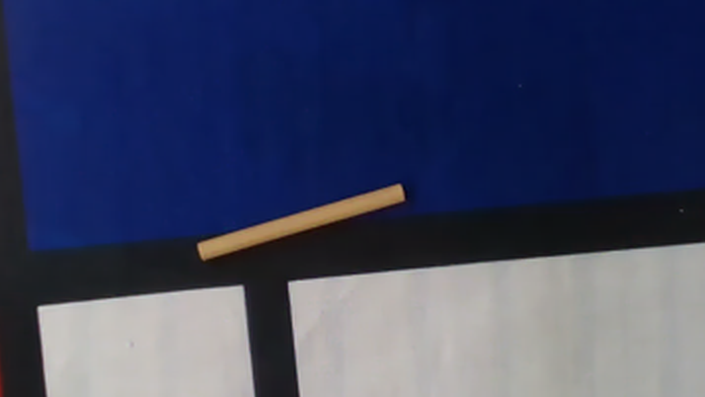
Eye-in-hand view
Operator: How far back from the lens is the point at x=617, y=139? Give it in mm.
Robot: The camera is 433mm from the point at x=617, y=139.
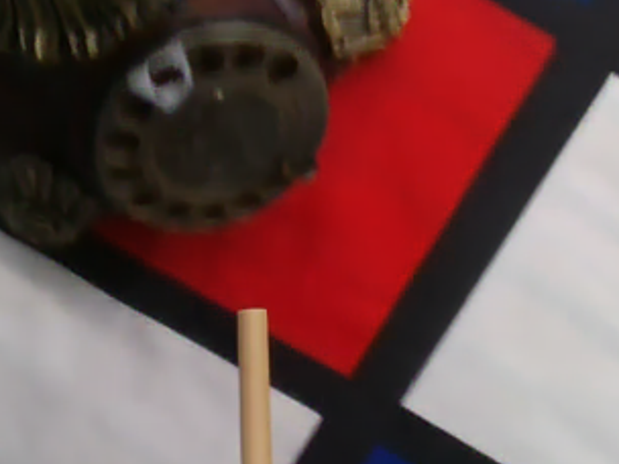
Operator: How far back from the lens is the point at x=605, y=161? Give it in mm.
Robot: The camera is 397mm from the point at x=605, y=161.
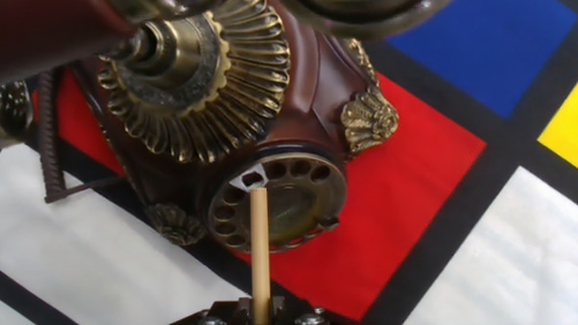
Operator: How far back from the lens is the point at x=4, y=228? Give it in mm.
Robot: The camera is 394mm from the point at x=4, y=228.
